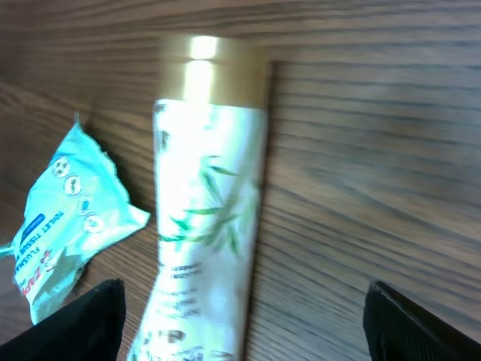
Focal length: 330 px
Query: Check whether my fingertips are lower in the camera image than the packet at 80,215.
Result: yes
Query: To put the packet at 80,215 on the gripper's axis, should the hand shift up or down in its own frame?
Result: down
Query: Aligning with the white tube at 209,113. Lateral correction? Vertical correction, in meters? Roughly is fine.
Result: left by 0.01 m and up by 0.04 m
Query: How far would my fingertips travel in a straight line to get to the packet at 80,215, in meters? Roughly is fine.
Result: 0.14 m
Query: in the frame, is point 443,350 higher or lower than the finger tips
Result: lower
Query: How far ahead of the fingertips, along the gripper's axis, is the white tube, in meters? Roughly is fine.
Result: 0.06 m
